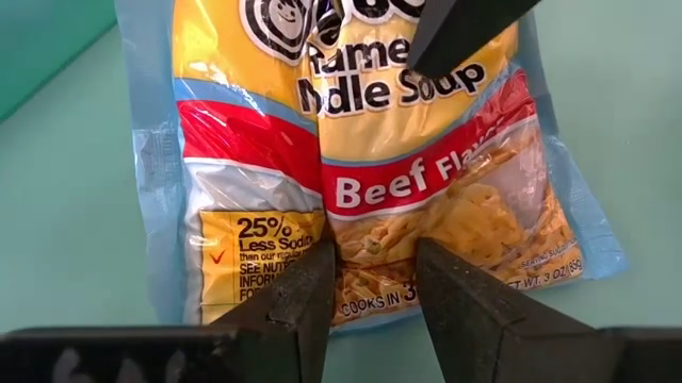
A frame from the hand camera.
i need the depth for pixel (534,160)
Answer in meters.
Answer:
That's 0.10 meters.
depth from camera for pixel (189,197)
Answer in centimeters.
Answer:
About 9 centimeters.
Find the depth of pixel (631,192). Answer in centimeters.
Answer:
The camera is 13 centimeters from pixel (631,192).
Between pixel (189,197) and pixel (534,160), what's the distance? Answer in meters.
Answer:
Somewhere around 0.10 meters.
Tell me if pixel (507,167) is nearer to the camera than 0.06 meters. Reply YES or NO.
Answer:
NO
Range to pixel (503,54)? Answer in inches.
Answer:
4 inches, roughly.
